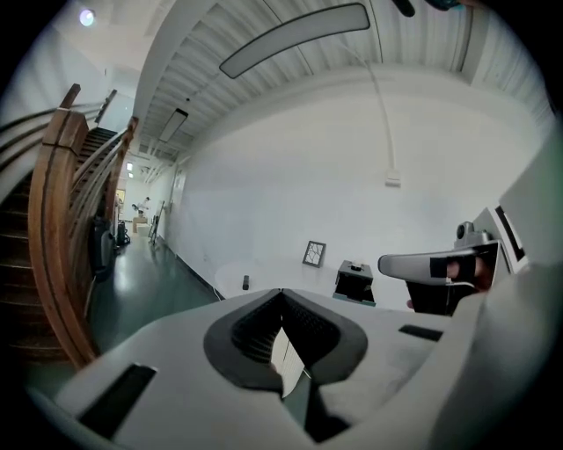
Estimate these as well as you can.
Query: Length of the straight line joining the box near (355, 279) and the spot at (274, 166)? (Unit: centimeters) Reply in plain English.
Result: The spot at (274, 166) lies at a distance from the box near (355, 279) of about 99.7 cm.
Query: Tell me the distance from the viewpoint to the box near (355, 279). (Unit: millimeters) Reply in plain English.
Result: The camera sees the box near (355, 279) at a depth of 490 mm.
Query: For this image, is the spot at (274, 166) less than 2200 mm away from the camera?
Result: Yes
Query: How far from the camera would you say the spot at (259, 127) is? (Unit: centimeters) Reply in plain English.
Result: The z-distance from the camera to the spot at (259, 127) is 122.7 cm.
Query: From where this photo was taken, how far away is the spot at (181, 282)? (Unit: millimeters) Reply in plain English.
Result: The camera is separated from the spot at (181, 282) by 1586 mm.
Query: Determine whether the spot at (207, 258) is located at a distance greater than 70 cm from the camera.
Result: Yes
